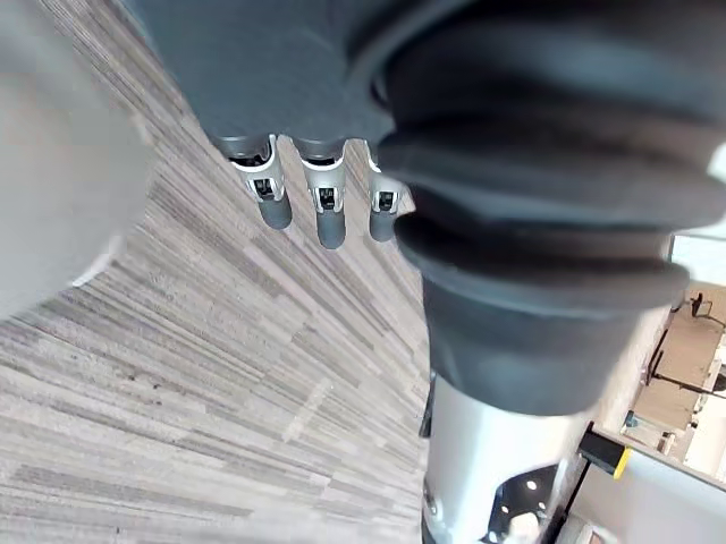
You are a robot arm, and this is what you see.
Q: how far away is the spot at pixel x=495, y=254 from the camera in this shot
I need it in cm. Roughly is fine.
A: 6
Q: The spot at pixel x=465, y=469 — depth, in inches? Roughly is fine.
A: 4
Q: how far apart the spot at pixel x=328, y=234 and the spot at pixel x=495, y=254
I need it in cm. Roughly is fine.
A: 15
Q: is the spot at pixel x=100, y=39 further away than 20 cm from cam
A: yes
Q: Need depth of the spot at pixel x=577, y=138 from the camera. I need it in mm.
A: 51
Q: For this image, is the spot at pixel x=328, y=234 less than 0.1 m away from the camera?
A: no
